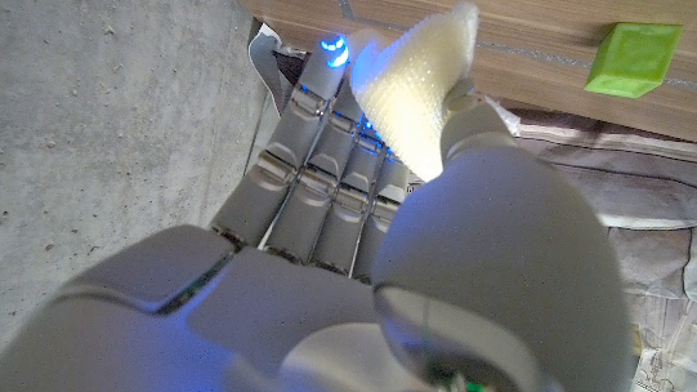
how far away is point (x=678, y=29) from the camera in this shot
28.5 cm

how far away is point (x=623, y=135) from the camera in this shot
64.0 cm

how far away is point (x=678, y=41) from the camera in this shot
30.7 cm

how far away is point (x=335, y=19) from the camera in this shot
49.5 cm

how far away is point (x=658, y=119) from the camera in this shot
54.1 cm

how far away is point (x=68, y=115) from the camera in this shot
33.3 cm

